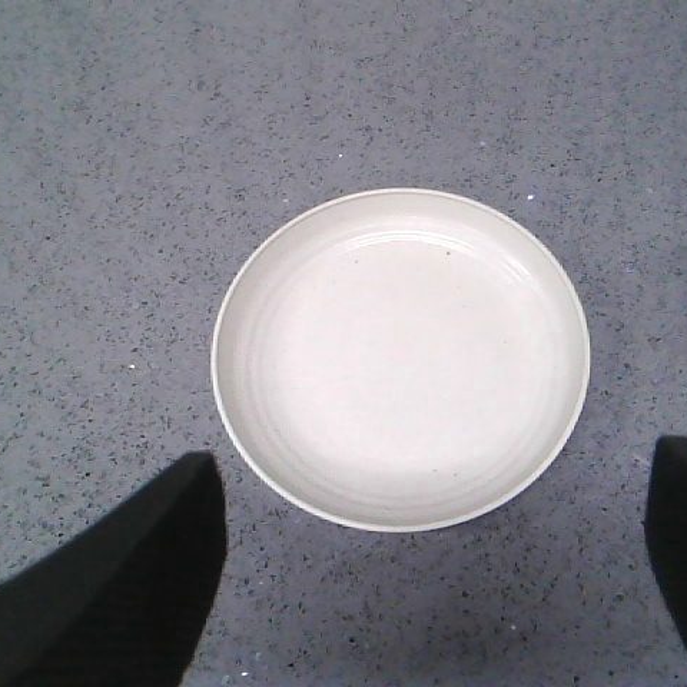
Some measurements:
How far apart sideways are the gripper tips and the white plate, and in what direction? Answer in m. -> 0.014 metres left
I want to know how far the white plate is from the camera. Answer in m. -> roughly 0.383 metres
